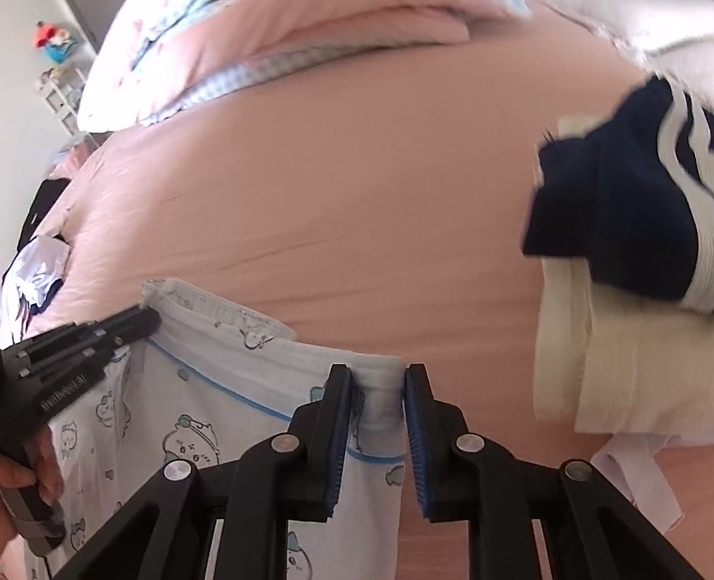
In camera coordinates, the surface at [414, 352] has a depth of 195mm.
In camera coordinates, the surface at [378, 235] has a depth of 257mm.
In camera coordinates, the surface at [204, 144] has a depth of 520mm.
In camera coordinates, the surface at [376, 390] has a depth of 133mm.
